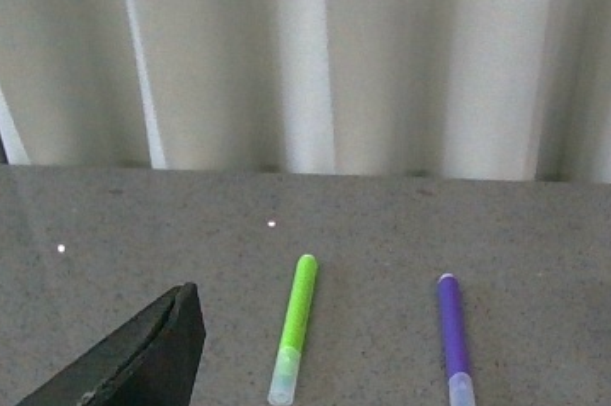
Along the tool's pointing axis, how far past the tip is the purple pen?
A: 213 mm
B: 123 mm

A: 213 mm

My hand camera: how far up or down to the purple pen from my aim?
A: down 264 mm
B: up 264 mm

A: down 264 mm

